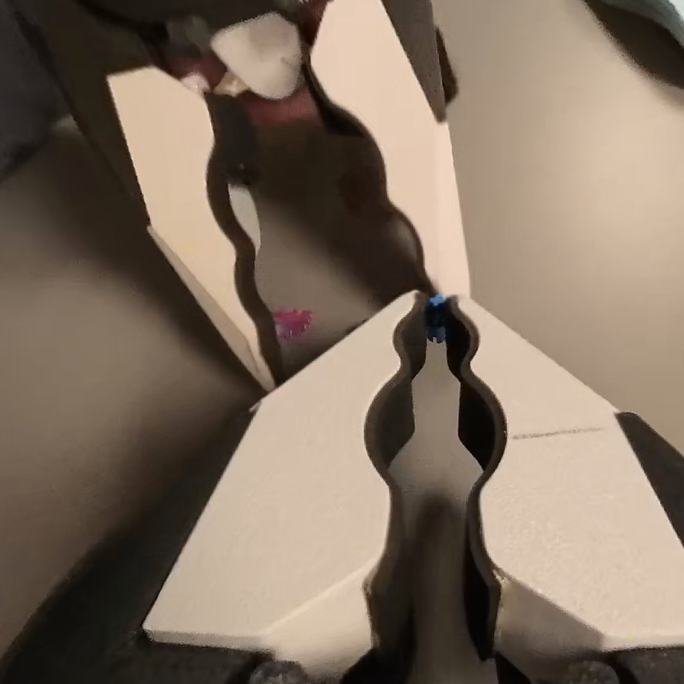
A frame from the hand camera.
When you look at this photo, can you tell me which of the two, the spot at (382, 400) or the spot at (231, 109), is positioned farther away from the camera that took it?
The spot at (231, 109)
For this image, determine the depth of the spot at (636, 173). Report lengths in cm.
Approximately 19.2 centimeters
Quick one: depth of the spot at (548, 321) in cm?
Approximately 18.1 centimeters
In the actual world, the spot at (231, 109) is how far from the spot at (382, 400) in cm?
Approximately 13.5 centimeters
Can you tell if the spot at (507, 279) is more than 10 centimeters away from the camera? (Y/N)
Y
